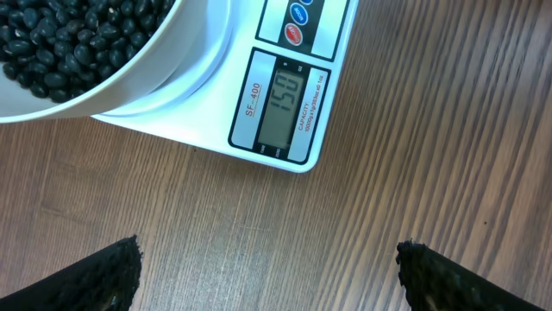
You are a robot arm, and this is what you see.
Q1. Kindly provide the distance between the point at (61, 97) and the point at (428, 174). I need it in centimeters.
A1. 24.3 cm.

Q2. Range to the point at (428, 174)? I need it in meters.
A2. 0.204 m.

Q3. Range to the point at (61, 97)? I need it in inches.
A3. 6.2 in.

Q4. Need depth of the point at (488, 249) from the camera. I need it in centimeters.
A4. 20.4 cm.

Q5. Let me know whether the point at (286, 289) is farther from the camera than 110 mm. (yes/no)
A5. Yes.

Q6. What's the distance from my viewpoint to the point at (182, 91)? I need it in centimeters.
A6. 17.6 cm.

